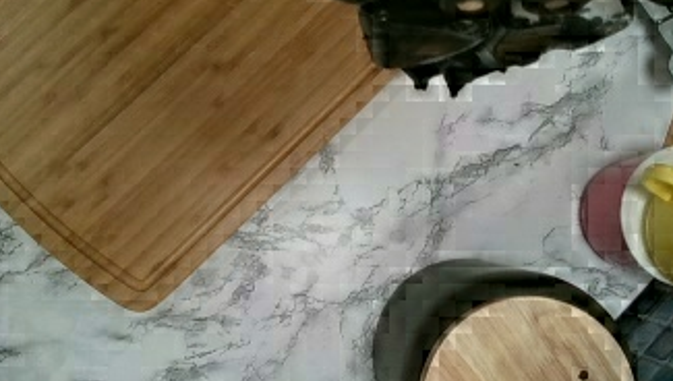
[request] What is the distance between the wooden lid located at 524,377 and the cutting board located at 133,116, measured point to point? Measure in mm.
[reply] 359
[request] What's nearer the camera in this picture, the wooden lid located at 524,377 or the cutting board located at 133,116?
[reply] wooden lid
[request] Which object, pixel 636,208 or pixel 556,164, has more distance to the camera?
[reply] pixel 556,164
